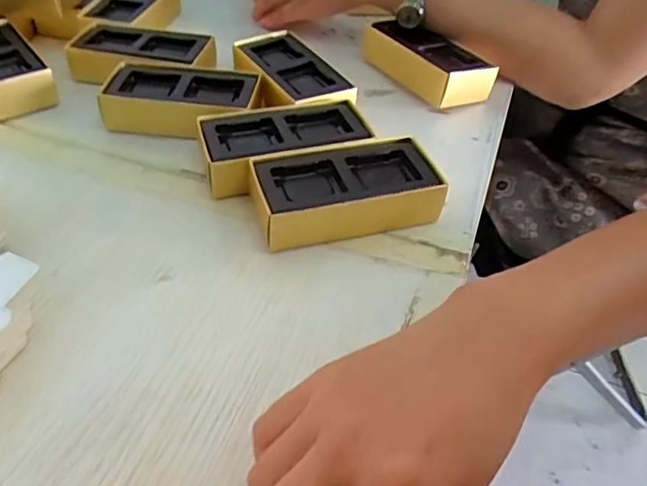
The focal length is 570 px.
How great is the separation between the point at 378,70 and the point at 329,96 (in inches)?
4.95

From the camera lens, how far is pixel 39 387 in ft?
0.883

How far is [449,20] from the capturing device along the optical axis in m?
0.500

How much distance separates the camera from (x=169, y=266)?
13.24 inches

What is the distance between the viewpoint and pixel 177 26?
61.0 centimetres

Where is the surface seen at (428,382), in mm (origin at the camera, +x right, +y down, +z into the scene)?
(38, 50, 207)

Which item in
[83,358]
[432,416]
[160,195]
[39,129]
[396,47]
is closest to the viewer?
[432,416]

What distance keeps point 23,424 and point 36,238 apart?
0.125 m

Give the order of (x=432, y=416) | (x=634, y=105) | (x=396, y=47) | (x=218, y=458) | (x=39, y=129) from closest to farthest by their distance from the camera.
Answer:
1. (x=432, y=416)
2. (x=218, y=458)
3. (x=39, y=129)
4. (x=396, y=47)
5. (x=634, y=105)

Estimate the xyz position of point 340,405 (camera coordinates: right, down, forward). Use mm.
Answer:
(6, 57, 200)

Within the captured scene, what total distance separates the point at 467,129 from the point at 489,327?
0.277 metres

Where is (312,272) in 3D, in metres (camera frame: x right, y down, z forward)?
(-0.007, 0.018, 0.341)

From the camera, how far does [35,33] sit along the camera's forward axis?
0.533m

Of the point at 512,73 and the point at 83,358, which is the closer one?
the point at 83,358

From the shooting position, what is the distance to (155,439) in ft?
0.845

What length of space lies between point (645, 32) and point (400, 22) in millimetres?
199

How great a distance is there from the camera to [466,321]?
22.5 cm

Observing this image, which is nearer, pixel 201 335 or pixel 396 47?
pixel 201 335

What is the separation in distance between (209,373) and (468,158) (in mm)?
262

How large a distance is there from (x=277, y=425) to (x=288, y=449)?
0.014m

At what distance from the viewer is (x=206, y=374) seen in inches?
11.26

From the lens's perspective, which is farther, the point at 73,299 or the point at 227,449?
the point at 73,299

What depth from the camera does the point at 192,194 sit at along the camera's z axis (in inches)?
15.20
